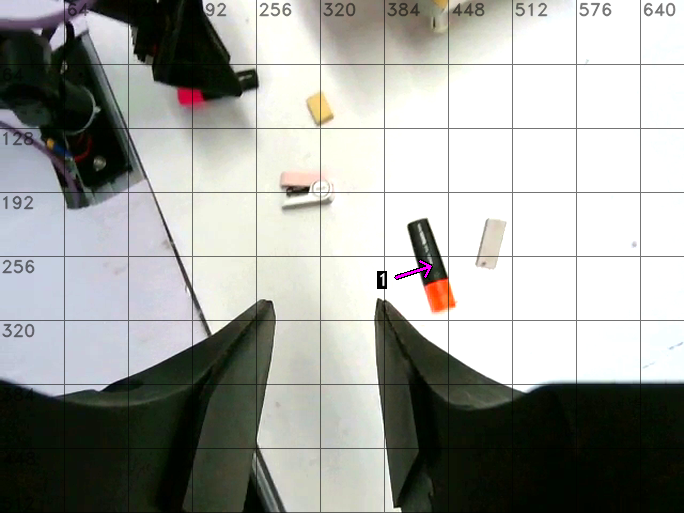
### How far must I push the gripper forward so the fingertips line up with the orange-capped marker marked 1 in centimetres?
21.0 centimetres

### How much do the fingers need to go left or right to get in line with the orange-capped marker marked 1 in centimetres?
right by 10.3 centimetres

